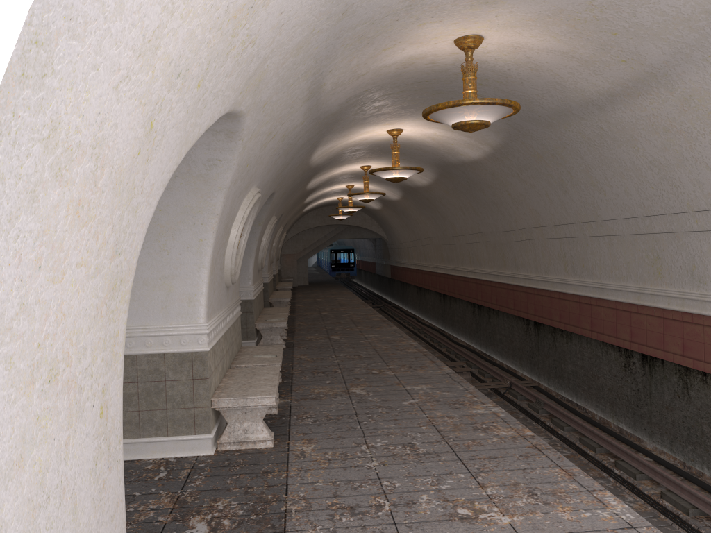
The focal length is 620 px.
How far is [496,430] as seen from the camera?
20.4 feet

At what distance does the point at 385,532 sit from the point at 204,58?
311 cm

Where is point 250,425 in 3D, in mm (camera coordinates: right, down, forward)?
(-1014, 1529, 5934)

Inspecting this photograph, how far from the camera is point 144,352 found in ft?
18.6

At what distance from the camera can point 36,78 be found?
5.04ft

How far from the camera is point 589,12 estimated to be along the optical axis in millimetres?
5463

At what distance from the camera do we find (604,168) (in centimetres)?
833

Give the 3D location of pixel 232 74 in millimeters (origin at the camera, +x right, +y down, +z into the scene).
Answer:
(-683, -1070, 3433)

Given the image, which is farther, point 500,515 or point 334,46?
point 334,46

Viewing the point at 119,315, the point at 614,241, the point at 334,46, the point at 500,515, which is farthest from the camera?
the point at 614,241

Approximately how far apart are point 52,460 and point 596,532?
3348mm

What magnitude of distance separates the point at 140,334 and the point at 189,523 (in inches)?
77.3

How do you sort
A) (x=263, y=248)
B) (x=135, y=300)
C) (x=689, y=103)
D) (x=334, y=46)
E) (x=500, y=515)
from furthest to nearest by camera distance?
(x=263, y=248) > (x=689, y=103) > (x=135, y=300) > (x=334, y=46) > (x=500, y=515)

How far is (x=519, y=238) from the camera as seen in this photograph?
12809mm

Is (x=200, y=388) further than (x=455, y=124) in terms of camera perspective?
No

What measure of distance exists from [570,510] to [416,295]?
2101cm

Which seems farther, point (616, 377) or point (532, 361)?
point (532, 361)

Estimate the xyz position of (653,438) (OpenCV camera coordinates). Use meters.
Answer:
(4.13, 2.39, 8.53)

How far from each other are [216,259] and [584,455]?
5.93 metres

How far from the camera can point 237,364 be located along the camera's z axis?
7.59 m

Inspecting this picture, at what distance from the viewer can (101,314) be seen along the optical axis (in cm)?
259

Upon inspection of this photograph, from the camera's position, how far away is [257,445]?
5897mm

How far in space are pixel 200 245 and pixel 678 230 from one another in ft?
18.5
